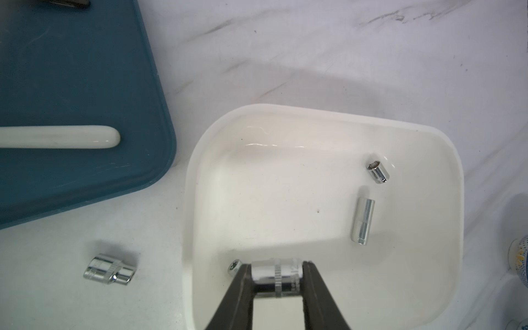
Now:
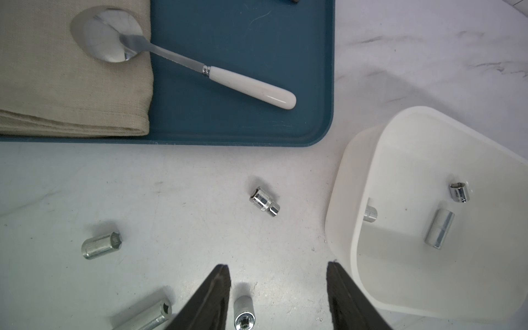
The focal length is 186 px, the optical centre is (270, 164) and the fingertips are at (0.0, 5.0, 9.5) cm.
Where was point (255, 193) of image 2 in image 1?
[88, 266]
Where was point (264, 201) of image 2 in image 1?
[101, 272]
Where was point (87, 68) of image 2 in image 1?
out of view
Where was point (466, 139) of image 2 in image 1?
[335, 122]
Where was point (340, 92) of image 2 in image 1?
[191, 102]
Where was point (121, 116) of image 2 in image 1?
out of view
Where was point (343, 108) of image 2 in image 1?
[202, 121]
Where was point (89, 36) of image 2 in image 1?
out of view
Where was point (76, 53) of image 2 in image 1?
out of view
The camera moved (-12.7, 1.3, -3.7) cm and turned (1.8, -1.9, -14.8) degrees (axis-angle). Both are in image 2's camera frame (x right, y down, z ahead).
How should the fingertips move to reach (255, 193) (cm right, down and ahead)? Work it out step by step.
In image 1: (88, 266)
Lens distortion: small
With the camera's turn undone = (88, 266) rotated by (-1.8, 1.9, 14.8) degrees = (77, 222)
Shift in x = 77 - 255 = -178 px
Pixels from centre = 77 - 270 = -193 px
Depth = (focal length * move right - pixels from centre * move ahead) / shift = (186 * (-12.7) - (-193) * (-3.7)) / (-178) = (-2362.2 - 714.1) / (-178) = -3076.3 / (-178) = 17.3 cm
Right of the camera ~ -1.4 cm
Down from the camera ~ 2.5 cm
From the fingertips = (right, down, depth) - fingertips = (-1.4, 2.5, 17.3) - (0.0, 5.0, 9.5) = (-1.4, -2.5, 7.8) cm
Would closing now pinch that exact spot? no
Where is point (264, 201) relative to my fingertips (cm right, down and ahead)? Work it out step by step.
In image 1: (101, 272)
Lens distortion: small
With the camera's turn undone = (101, 272) rotated by (-1.8, 1.9, 14.8) degrees = (87, 231)
Shift in x = 87 - 264 = -177 px
Pixels from centre = 87 - 270 = -183 px
Depth = (focal length * move right - pixels from centre * move ahead) / shift = (186 * (-12.7) - (-183) * (-3.7)) / (-177) = (-2362.2 - 677.1) / (-177) = -3039.3 / (-177) = 17.2 cm
Right of the camera ~ -0.6 cm
Down from the camera ~ 3.2 cm
From the fingertips = (right, down, depth) - fingertips = (-0.6, 3.2, 17.2) - (0.0, 5.0, 9.5) = (-0.6, -1.8, 7.7) cm
Would closing now pinch that exact spot? no
